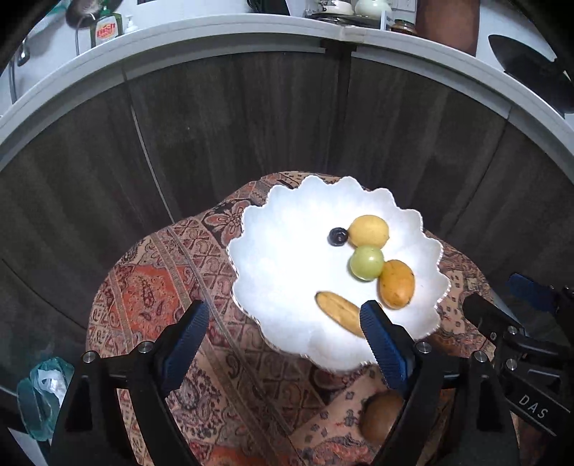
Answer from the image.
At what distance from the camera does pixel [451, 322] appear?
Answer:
around 24.5 centimetres
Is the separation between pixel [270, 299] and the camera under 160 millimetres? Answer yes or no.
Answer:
no
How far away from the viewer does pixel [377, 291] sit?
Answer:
around 28.0 centimetres
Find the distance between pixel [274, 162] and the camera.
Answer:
around 49.0 centimetres
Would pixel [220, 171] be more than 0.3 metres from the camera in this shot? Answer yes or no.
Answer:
yes
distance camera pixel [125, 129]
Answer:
around 24.2 centimetres
